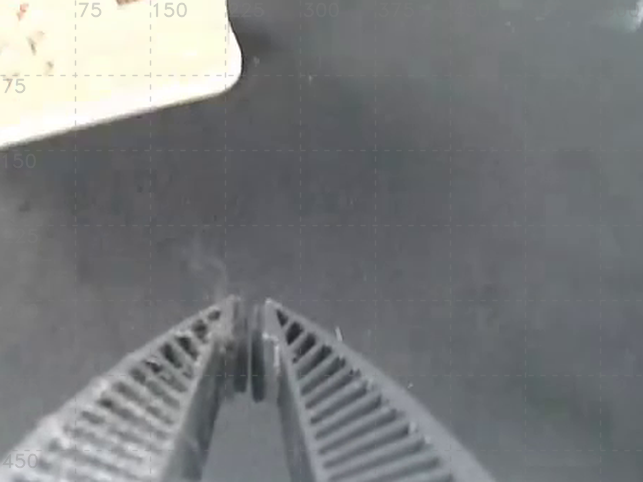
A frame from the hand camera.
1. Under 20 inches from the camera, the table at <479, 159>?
yes
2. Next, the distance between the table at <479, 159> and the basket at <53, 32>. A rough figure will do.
7 inches
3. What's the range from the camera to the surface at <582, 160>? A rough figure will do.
11 inches
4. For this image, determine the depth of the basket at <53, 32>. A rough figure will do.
10 inches
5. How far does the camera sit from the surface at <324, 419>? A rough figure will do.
4 inches
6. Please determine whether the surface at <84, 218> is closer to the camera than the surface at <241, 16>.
yes
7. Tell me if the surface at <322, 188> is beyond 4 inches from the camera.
yes
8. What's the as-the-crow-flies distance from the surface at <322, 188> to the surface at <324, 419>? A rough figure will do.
7 inches
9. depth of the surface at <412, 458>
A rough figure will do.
4 inches
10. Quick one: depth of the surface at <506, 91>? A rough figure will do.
11 inches
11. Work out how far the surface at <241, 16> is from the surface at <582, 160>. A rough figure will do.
7 inches
